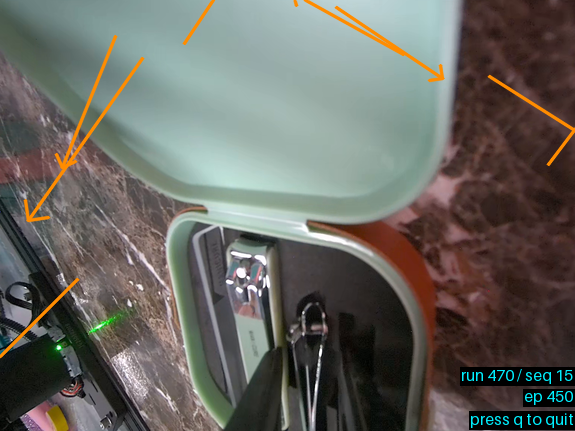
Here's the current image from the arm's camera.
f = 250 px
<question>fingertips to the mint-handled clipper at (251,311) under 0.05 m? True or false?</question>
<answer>True</answer>
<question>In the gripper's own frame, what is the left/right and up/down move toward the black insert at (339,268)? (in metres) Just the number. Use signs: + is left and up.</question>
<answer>-0.010, +0.039</answer>
